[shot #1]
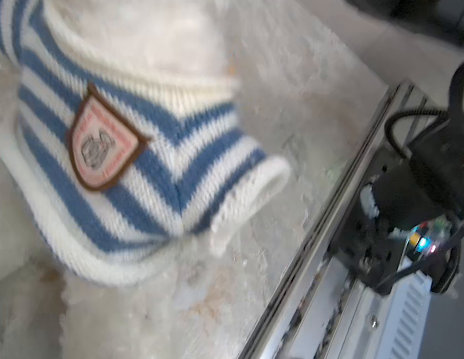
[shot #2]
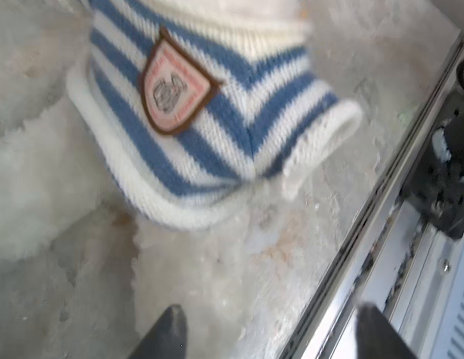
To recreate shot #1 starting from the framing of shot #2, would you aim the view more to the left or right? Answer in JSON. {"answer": "right"}
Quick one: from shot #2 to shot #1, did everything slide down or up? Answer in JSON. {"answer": "down"}
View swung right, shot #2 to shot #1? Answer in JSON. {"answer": "yes"}
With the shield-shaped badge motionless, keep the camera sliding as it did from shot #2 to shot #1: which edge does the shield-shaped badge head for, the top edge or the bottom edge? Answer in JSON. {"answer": "the bottom edge"}
